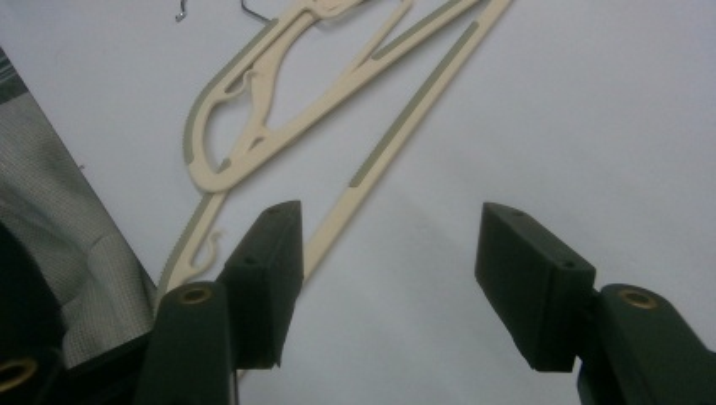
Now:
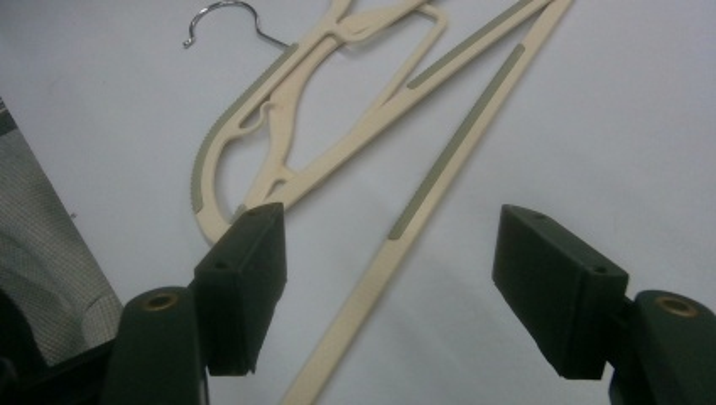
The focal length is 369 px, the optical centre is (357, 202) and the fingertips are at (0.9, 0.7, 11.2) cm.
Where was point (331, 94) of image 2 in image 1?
[306, 64]
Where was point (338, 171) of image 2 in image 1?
[310, 130]
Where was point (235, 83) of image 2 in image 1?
[222, 53]
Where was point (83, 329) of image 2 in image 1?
[89, 265]
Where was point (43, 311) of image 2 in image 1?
[50, 251]
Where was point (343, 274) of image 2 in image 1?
[311, 215]
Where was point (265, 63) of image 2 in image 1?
[249, 35]
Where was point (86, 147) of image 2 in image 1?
[91, 108]
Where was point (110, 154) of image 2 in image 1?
[112, 114]
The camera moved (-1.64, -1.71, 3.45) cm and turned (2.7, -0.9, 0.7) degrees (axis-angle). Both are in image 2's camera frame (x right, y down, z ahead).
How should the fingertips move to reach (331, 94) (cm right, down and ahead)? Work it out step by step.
Match in image 1: (306, 64)
Lens distortion: small
Corrected for the turn = (306, 64) rotated by (-2.7, 0.9, -0.7) degrees = (311, 84)
Shift in x = 311 − 331 = -20 px
Pixels from centre = 311 − 357 = -46 px
Depth = (focal length × move right − pixels from centre × move ahead) / shift = (369 × (-1.64) − (-46) × 3.45) / (-20) = (-605.16 − (-158.7)) / (-20) = -446.46 / (-20) = 22.3 cm
Right of the camera = (x − centre x) × depth / focal length = (331 − 357) × 22.3 / 369 = -1.6 cm
Down from the camera = (y − centre y) × depth / focal length = (94 − 202) × 22.3 / 369 = -6.5 cm
From the fingertips = (right, down, depth) − fingertips = (-1.6, -6.5, 22.3) − (0.9, 0.7, 11.2) = (-2.5, -7.2, 11.1) cm
Would closing now pinch that exact spot? no
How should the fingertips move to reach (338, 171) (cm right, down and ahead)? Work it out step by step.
Match in image 1: (310, 130)
Lens distortion: small
Corrected for the turn = (310, 130) rotated by (-2.7, 0.9, -0.7) degrees = (315, 149)
Shift in x = 315 − 338 = -23 px
Pixels from centre = 315 − 357 = -42 px
Depth = (focal length × move right − pixels from centre × move ahead) / shift = (369 × (-1.64) − (-42) × 3.45) / (-23) = (-605.16 − (-144.9)) / (-23) = -460.26 / (-23) = 20.0 cm
Right of the camera = (x − centre x) × depth / focal length = (338 − 357) × 20.0 / 369 = -1.0 cm
Down from the camera = (y − centre y) × depth / focal length = (171 − 202) × 20.0 / 369 = -1.7 cm
From the fingertips = (right, down, depth) − fingertips = (-1.0, -1.7, 20.0) − (0.9, 0.7, 11.2) = (-1.9, -2.4, 8.8) cm
Would closing now pinch that exact spot? no
